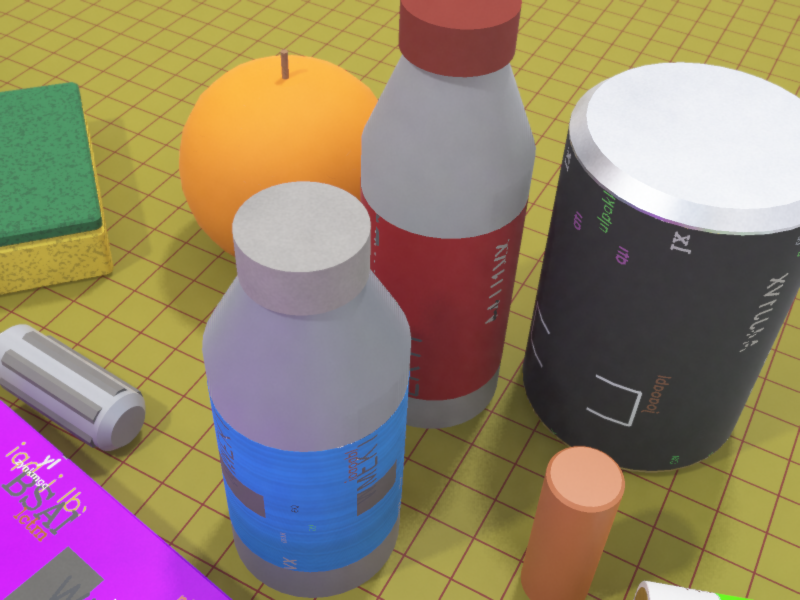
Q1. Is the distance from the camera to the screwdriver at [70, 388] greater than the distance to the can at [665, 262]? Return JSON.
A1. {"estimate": true}

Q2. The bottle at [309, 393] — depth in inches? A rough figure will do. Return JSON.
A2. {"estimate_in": 9}

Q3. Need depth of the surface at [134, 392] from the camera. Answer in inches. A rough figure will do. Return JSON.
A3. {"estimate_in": 12}

